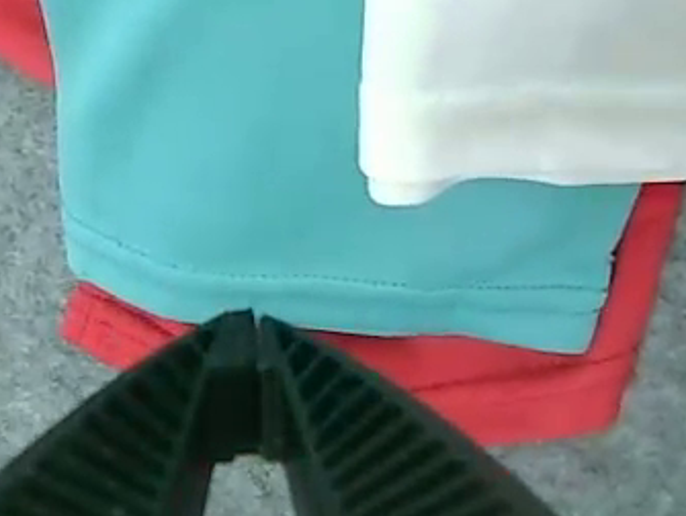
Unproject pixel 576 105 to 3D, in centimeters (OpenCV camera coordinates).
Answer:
(4.6, -3.0, 18.2)

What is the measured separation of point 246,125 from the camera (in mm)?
192

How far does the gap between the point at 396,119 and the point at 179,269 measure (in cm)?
7.2

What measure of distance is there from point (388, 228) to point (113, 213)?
0.218 ft

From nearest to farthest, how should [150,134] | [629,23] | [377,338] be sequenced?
1. [629,23]
2. [150,134]
3. [377,338]

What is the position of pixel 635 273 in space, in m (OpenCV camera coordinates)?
(0.072, 0.004, 0.232)

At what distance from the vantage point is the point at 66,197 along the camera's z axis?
228 mm

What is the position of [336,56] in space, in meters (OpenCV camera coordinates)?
(-0.001, -0.039, 0.177)

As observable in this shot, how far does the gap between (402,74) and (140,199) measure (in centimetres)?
7.4

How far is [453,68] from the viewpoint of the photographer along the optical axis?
17.3cm

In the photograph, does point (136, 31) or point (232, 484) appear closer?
point (136, 31)

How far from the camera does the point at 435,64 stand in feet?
0.56

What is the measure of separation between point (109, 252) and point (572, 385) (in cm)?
12.1

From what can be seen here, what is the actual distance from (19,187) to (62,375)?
5.7 centimetres

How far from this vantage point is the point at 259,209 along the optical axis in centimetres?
20.6

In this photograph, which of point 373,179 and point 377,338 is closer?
point 373,179

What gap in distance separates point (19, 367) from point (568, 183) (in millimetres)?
171

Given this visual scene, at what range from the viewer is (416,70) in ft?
0.56

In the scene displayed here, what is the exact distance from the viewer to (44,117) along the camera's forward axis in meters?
0.25

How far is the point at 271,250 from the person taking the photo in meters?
0.21

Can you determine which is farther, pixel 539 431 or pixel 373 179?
pixel 539 431

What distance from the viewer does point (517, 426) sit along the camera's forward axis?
248 mm

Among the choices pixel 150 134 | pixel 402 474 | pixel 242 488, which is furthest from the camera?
pixel 242 488
